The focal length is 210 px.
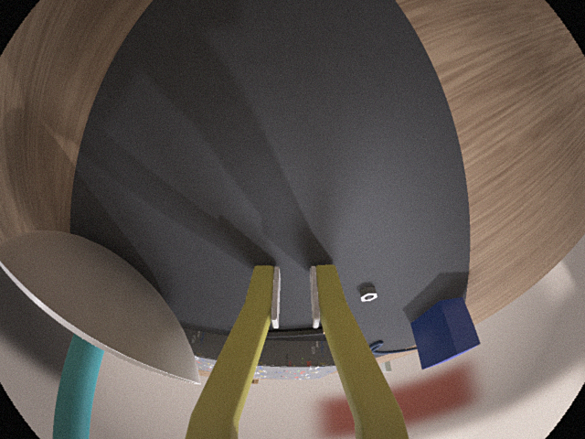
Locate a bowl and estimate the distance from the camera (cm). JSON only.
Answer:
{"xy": [100, 300], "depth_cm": 5.2}

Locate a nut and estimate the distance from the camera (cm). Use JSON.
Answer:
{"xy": [366, 292], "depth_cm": 11.1}

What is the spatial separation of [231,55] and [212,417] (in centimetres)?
10.7

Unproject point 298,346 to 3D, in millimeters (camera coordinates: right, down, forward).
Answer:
(6, 125, 179)

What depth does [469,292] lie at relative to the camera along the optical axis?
142 mm

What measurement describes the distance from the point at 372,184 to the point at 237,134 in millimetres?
48

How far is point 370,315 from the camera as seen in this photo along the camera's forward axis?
145mm

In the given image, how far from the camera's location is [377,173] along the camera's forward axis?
0.216 ft

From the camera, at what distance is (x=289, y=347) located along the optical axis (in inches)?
7.00

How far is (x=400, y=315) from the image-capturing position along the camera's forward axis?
0.15m

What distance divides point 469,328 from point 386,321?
83mm

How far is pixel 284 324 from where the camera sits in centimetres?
15.0

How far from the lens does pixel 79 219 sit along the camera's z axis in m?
0.08

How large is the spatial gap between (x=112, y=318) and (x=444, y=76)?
14.4cm

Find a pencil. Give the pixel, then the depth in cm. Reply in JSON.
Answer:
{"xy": [295, 332], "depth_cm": 15.2}

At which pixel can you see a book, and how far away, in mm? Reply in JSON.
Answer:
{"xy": [269, 357], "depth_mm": 168}

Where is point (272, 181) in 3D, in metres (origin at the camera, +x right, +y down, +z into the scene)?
(-0.007, -0.013, 0.068)

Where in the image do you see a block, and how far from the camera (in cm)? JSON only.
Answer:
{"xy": [444, 332], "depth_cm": 12.3}

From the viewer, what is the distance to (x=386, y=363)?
6.592 feet
